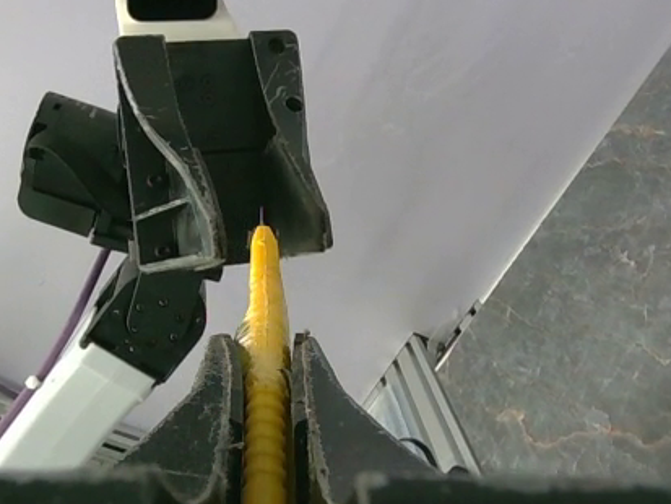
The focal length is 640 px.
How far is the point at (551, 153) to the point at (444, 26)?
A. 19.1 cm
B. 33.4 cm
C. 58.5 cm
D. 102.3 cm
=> A
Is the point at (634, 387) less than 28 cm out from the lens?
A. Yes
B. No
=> B
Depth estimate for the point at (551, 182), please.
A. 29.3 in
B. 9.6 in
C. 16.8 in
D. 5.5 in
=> A
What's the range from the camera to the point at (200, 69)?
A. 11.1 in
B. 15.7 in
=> A
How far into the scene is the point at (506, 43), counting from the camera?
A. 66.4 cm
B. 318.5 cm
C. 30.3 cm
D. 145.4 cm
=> A
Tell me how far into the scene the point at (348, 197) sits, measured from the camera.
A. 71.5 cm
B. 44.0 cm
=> A
